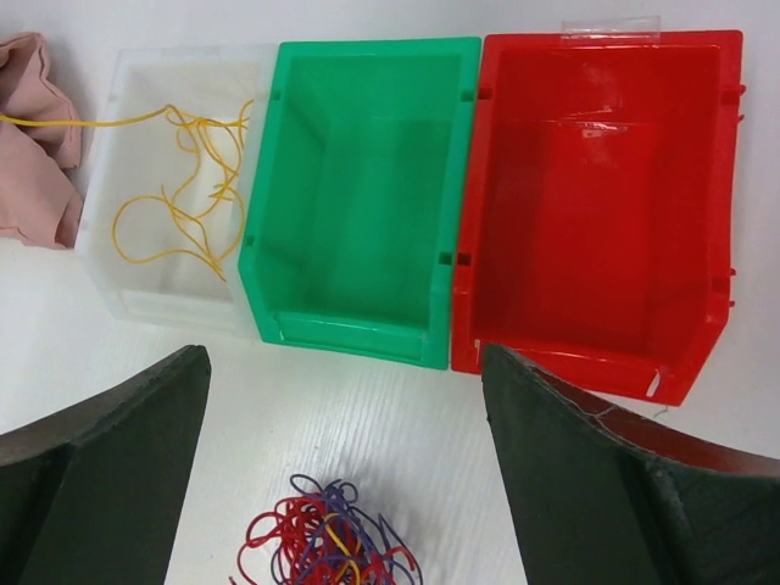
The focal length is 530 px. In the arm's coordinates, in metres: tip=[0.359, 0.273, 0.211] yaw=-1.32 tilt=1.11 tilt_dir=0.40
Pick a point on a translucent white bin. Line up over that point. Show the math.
Translucent white bin: at (207, 96)
Where the gripper would land: (435, 378)
Gap right in the picture ≈ -0.144 m
Gap up in the picture ≈ 0.193 m
Picture right, in the arm's axes = (cos(yaw), sin(yaw)) = (cos(-1.32), sin(-1.32)) = (0.248, -0.969)
Picture up, in the arm's axes = (-sin(yaw), cos(yaw)) = (0.969, 0.248)
Move = gap right · picture right + gap up · picture up = -0.144 · (0.248, -0.969) + 0.193 · (0.969, 0.248) = (0.151, 0.187) m
Goal = tip + move = (0.359, 0.273) + (0.151, 0.187) = (0.510, 0.460) m
Length of the move = √(0.151² + 0.187²) = 0.240 m
Lined up to begin with (within 0.02 m)? 0.240 ≥ 0.02, so no
